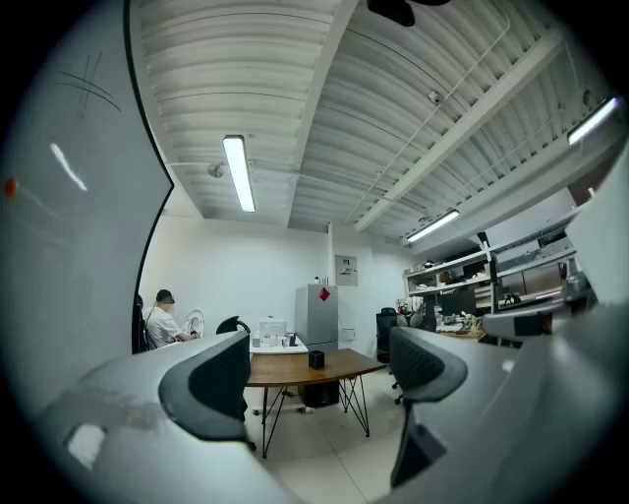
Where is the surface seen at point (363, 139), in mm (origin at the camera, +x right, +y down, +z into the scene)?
(513, -1276, 1378)

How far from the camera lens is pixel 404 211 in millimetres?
2593

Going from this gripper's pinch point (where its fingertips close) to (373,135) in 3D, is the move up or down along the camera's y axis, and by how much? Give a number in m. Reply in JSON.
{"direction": "up", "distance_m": 1.349}

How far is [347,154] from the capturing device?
1.587 meters

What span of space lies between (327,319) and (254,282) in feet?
4.533

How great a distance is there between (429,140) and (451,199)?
1.438 meters

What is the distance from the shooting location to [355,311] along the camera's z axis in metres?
2.518

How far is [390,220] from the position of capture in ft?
9.646

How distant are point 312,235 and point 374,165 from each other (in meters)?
1.756

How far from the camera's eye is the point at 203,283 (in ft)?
7.108

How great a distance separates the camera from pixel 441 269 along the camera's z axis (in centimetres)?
250.9

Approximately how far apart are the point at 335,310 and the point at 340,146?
2184 millimetres

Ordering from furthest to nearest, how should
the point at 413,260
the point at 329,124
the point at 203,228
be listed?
the point at 413,260
the point at 203,228
the point at 329,124

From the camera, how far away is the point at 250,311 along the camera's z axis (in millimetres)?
2248

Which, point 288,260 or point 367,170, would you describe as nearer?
point 367,170

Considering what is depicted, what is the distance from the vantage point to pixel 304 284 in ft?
8.665

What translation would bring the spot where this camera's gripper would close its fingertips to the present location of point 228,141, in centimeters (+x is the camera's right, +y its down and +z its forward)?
(-78.7, -104.1, 89.5)

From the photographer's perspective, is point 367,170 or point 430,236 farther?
point 430,236

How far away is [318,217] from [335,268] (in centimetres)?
107.9

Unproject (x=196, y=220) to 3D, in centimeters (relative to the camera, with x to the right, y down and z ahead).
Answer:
(-244.2, -67.5, 247.0)

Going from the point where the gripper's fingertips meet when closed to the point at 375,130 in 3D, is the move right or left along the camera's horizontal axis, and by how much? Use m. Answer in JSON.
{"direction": "right", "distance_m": 0.619}

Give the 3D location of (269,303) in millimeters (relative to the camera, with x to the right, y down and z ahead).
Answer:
(-801, 851, 2374)

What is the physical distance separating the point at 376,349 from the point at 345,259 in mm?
1849

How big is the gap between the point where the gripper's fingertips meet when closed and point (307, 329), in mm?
1993

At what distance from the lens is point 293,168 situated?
1.610 metres

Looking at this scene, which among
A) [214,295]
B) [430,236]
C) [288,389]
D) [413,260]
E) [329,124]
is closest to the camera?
[329,124]

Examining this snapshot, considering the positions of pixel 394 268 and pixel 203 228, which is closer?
pixel 203 228
